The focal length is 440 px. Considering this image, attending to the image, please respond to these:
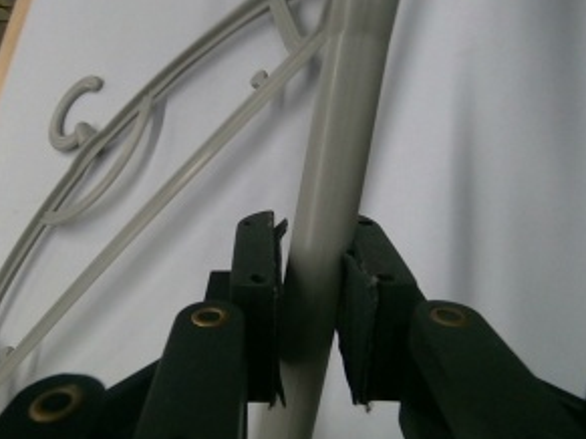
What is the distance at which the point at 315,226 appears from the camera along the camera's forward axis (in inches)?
3.48

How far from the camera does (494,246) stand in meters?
0.167

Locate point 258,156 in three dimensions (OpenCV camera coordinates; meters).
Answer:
(-0.019, -0.034, 0.233)

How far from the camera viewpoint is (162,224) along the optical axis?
254 mm

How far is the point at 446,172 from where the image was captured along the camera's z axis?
0.600ft

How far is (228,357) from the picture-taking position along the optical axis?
0.062 metres

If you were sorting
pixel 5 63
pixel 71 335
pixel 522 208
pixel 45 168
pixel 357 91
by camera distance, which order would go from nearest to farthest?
1. pixel 357 91
2. pixel 522 208
3. pixel 71 335
4. pixel 45 168
5. pixel 5 63

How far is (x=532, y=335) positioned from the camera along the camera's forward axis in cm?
15.3

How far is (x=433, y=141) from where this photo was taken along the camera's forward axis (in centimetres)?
18.9

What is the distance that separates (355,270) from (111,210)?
0.236 meters

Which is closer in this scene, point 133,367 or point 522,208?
point 522,208

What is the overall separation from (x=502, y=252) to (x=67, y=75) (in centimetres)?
35.8

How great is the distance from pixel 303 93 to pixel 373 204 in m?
0.076

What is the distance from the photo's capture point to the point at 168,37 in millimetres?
303

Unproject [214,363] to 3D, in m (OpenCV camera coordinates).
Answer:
(-0.011, 0.020, 0.061)

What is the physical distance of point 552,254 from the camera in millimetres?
157

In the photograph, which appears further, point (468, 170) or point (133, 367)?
point (133, 367)

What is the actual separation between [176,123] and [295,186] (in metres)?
0.104

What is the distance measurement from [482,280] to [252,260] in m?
0.112

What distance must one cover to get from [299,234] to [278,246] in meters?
0.011

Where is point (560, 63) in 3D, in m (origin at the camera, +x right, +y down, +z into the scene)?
(0.102, -0.060, 0.174)

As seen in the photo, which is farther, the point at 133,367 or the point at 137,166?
the point at 137,166

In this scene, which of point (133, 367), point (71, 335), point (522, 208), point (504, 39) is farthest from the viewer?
point (71, 335)
